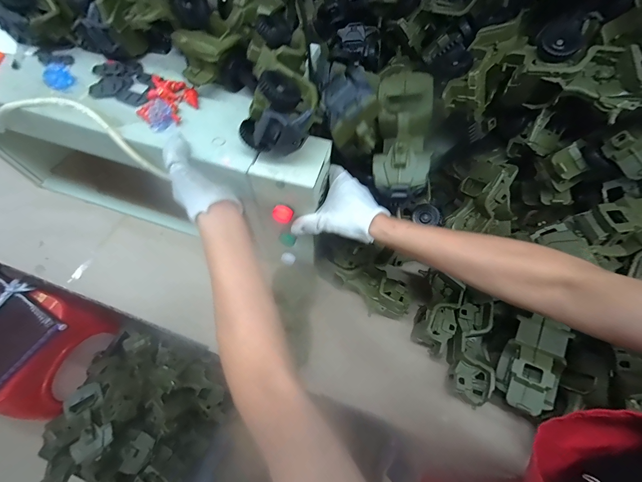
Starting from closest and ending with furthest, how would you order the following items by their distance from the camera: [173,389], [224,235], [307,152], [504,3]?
[224,235] < [307,152] < [504,3] < [173,389]

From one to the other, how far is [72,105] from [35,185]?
1.334 ft

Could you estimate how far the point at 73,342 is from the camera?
0.812 metres

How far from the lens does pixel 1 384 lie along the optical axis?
0.688m

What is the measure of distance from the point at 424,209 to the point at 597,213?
0.246 meters

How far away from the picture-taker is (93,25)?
1.286 feet

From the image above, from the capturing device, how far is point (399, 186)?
16.02 inches

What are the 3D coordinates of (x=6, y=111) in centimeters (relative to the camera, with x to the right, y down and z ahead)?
(-43.1, -17.8, 39.6)

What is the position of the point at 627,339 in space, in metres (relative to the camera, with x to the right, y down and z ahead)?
(0.260, 0.083, 0.244)

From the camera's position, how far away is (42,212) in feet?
2.081

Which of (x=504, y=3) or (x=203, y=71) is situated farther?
(x=504, y=3)

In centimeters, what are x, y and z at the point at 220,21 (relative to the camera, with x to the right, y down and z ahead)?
(-13.4, -29.4, 38.5)

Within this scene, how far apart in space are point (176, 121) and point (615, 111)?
1.851 ft

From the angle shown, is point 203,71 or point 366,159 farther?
point 366,159

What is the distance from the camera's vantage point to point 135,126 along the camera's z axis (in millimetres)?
388

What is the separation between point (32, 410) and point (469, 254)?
107.6cm

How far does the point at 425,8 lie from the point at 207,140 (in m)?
0.417

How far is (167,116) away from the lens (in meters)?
0.388

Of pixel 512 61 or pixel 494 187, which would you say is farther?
pixel 494 187

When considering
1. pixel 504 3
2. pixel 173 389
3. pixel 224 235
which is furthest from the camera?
pixel 173 389

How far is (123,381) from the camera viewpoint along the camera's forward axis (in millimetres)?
744

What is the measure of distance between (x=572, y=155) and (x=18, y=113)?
0.812 meters

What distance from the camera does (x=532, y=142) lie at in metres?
0.437
